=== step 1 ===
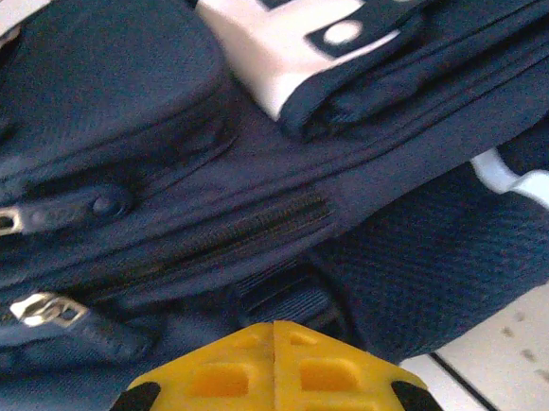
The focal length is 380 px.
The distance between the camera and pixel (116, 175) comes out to 0.107 m.
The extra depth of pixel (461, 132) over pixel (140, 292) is 0.021 m.
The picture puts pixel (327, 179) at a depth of 0.115 m.
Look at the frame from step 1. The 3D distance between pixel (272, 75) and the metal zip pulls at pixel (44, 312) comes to 0.108 m.
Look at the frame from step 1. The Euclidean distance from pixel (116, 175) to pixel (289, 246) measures 0.055 m.
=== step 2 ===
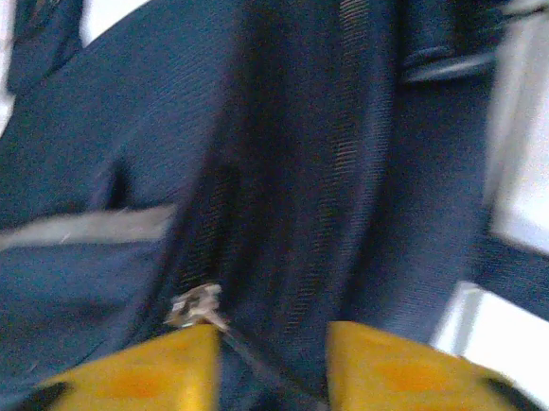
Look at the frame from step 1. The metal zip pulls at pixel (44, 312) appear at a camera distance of 0.098 m.
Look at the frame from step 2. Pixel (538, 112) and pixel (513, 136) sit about 0.012 m from each other.
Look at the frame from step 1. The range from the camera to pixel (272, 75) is 0.140 m.
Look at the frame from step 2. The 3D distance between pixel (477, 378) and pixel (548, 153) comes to 0.131 m.
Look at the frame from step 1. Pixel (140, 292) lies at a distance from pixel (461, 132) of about 0.116 m.
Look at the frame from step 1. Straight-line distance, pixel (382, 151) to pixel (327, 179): 0.021 m.
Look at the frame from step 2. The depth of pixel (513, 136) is 0.162 m.
